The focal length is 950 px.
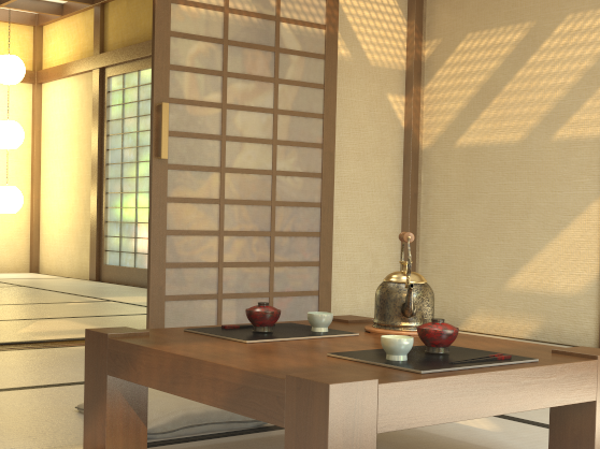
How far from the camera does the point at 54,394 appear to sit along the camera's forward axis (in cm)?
344

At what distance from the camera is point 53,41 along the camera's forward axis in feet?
35.3

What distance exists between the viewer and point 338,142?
6114 mm

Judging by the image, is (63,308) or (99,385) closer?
(99,385)

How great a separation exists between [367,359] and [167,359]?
475mm

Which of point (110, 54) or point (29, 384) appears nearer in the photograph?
point (29, 384)

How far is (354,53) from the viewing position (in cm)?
619

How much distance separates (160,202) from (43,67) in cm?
647

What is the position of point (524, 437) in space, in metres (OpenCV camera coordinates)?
(0.70, 0.67, 3.05)

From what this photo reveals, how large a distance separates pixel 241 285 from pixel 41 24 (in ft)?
21.5

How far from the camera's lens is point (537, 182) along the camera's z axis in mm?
5823

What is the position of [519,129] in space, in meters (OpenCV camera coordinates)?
(1.31, -0.57, 5.92)

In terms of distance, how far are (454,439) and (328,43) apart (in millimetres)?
3431

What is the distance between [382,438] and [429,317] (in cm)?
43

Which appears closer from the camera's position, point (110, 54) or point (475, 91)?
point (475, 91)

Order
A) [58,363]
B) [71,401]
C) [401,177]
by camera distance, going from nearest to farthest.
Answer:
1. [71,401]
2. [58,363]
3. [401,177]

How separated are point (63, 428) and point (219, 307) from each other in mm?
2528

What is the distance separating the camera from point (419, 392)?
199 cm

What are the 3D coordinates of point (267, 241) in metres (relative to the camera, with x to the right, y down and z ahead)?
(-0.19, 0.10, 5.63)

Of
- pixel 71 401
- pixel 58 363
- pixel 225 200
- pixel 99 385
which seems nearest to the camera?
pixel 99 385

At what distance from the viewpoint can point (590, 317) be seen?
553cm

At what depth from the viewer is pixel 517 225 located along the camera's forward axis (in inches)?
233

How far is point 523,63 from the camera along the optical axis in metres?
5.92
